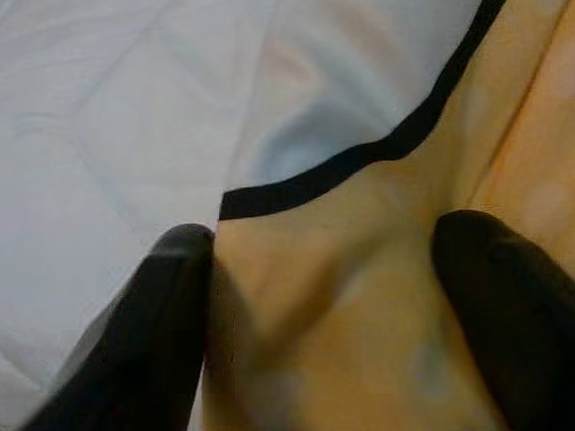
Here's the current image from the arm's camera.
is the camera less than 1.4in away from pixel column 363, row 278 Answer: No.
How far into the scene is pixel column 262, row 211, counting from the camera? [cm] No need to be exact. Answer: 8cm.
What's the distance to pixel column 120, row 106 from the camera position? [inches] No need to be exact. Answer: 7in.
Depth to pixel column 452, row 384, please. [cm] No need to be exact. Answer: 8cm.
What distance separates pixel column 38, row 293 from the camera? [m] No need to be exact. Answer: 0.17m.
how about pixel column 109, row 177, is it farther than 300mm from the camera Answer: No.
